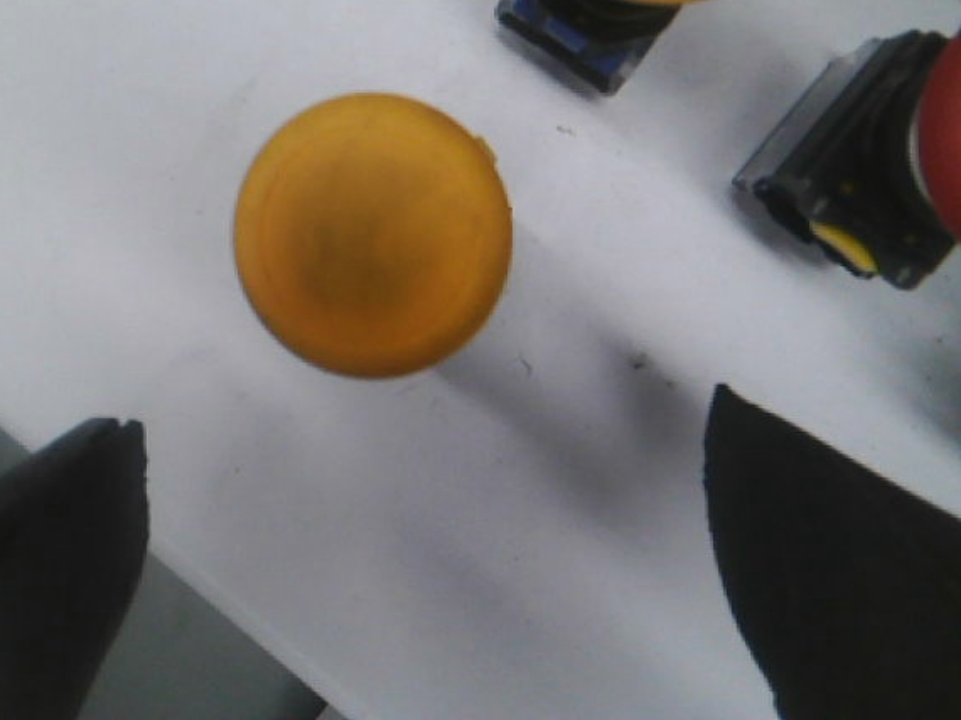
Question: how wide would u say the yellow button @ (375, 218) is
(Unit: centimetres)
Answer: The width of the yellow button @ (375, 218) is 3.8 centimeters.

